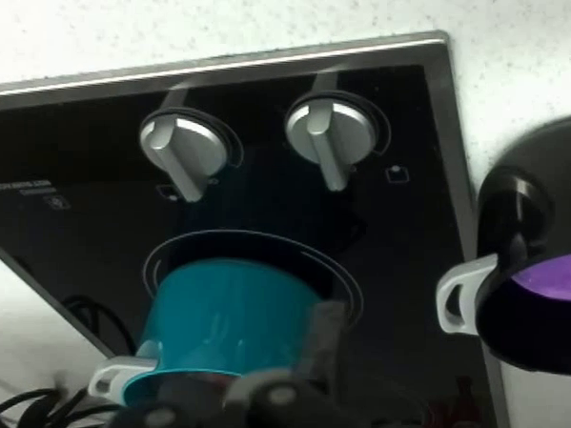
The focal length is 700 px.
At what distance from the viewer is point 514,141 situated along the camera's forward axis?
0.329 meters

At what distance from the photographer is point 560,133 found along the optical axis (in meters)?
0.297

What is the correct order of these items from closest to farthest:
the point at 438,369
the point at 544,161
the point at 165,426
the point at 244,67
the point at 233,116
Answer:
the point at 165,426, the point at 544,161, the point at 244,67, the point at 233,116, the point at 438,369

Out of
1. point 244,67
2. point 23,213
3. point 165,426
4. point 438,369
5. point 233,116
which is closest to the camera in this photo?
point 165,426

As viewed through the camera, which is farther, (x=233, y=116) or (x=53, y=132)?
(x=53, y=132)

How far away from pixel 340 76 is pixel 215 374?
0.177m

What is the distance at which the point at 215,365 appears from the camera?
0.374m

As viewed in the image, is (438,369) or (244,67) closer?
(244,67)

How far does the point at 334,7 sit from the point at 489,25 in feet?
0.212

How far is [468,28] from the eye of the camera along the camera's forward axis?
0.285 m

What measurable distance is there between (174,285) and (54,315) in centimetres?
17.6

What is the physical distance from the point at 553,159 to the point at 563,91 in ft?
0.113

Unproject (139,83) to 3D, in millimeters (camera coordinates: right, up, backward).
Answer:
(-65, 60, -337)

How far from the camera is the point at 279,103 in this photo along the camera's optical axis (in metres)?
0.330

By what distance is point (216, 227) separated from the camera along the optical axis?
16.38 inches

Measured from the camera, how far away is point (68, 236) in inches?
18.06

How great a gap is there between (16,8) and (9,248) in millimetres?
201

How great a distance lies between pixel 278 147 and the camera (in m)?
0.355

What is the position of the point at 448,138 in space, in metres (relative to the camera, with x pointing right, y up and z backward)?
(0.078, 0.036, -0.329)

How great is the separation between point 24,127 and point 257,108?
12.5cm

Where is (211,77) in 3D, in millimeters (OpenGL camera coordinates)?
(-32, 61, -326)

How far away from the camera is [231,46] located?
0.317 meters

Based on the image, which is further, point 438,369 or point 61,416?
point 61,416
